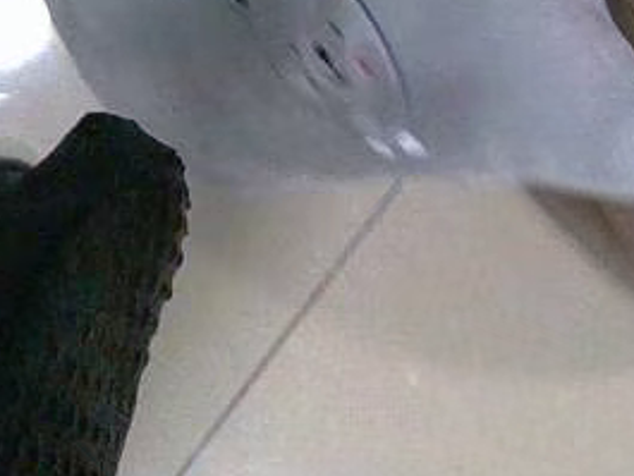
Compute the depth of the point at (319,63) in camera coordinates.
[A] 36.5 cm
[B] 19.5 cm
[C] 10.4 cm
[A] 36.5 cm
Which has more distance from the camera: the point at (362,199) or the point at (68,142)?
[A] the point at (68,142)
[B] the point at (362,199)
[B] the point at (362,199)
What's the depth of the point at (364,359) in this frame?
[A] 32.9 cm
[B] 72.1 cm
[B] 72.1 cm
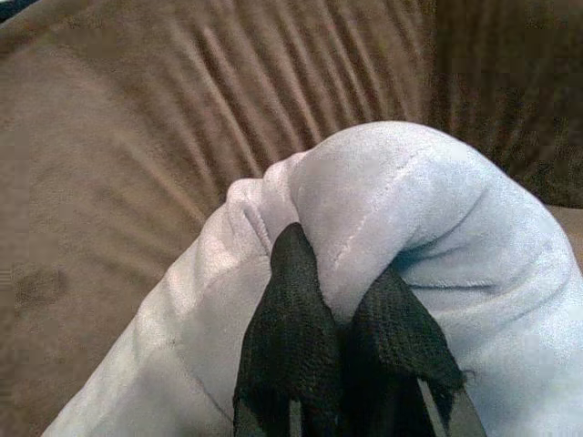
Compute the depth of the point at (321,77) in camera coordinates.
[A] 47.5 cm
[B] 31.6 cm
[A] 47.5 cm
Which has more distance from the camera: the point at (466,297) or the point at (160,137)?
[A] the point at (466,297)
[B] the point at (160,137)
[B] the point at (160,137)
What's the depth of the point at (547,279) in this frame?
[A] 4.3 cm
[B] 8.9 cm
[B] 8.9 cm
